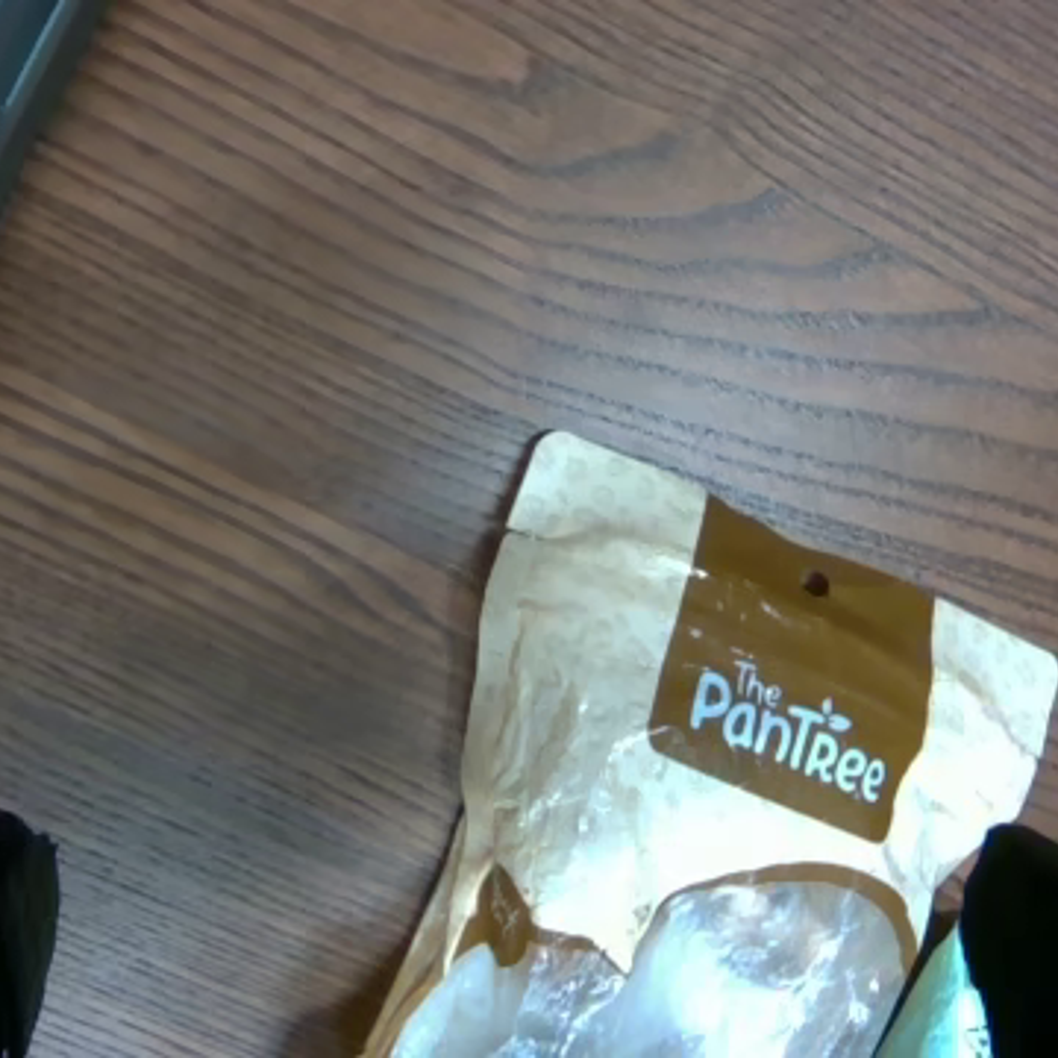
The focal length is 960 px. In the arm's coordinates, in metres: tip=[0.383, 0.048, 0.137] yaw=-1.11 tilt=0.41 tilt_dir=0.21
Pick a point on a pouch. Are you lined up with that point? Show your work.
Pouch: pixel (733, 733)
Where the gripper would land: (430, 633)
Error right in the image ≈ 0.066 m
Error up in the image ≈ -0.017 m
Image right, in the arm's axes = (cos(yaw), sin(yaw)) = (cos(-1.11), sin(-1.11)) = (0.445, -0.896)
Image up, in the arm's axes = (-sin(yaw), cos(yaw)) = (0.896, 0.445)
Move = error right * image right + error up * image up = 0.066 * (0.445, -0.896) + (-0.017) * (0.896, 0.445) = (0.014, -0.067) m
Target = tip + move = (0.383, 0.048) + (0.014, -0.067) = (0.397, -0.019) m
Distance to move = sqrt(0.014^2 + (-0.067)^2) = 0.068 m
Lined up (within 0.02 m)? 0.068 >= 0.02, so no
